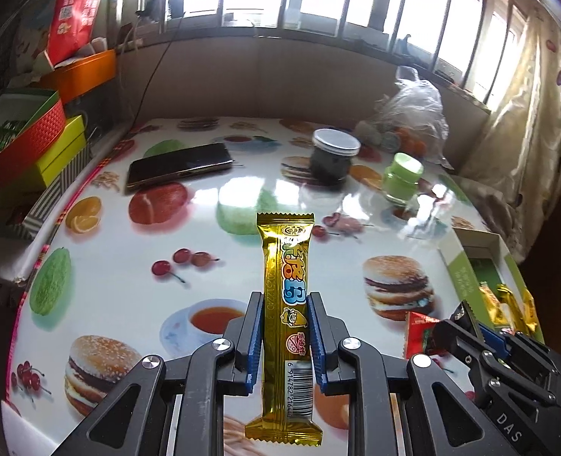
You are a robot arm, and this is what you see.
Along the viewing direction, how far away is the spot at pixel [251, 106]?
Options: 50 centimeters | 14 centimeters | 33 centimeters | 22 centimeters
Answer: 50 centimeters
Along the viewing direction, how far away is the spot at pixel [430, 280]?
Options: 48 centimeters | 23 centimeters
Answer: 23 centimeters
please estimate depth for the spot at pixel [217, 145]
Options: 64 centimeters | 114 centimeters | 20 centimeters | 36 centimeters
Answer: 36 centimeters
Depth-wise, how much farther is the spot at pixel [267, 167] than the spot at pixel [83, 253]?
Options: 15 centimeters | 9 centimeters
Answer: 15 centimeters
Depth of the spot at pixel [470, 190] minus depth of the spot at pixel [293, 436]?
Options: 25 centimeters | 46 centimeters
Answer: 46 centimeters
What's the length of the vector from the spot at pixel [267, 167] to the spot at pixel [430, 280]?
Options: 51 centimeters | 176 centimeters | 95 centimeters | 28 centimeters
Answer: 28 centimeters
